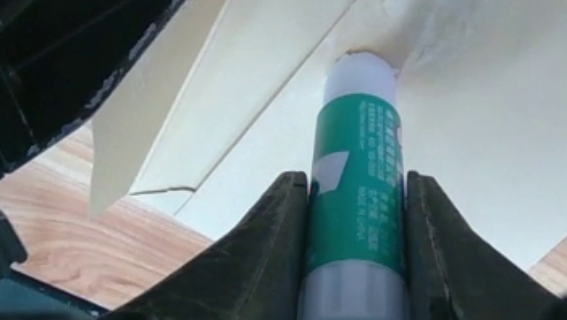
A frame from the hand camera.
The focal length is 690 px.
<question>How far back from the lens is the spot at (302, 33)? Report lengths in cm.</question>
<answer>16.9cm.</answer>
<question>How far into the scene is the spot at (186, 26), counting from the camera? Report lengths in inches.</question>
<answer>7.0in.</answer>
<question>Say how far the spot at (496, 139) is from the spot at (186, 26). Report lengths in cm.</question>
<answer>8.4cm.</answer>
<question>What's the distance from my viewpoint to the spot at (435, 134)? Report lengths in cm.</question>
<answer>17.7cm.</answer>
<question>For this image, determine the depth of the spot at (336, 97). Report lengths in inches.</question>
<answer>6.2in.</answer>
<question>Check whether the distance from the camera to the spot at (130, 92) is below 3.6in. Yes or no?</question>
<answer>No.</answer>
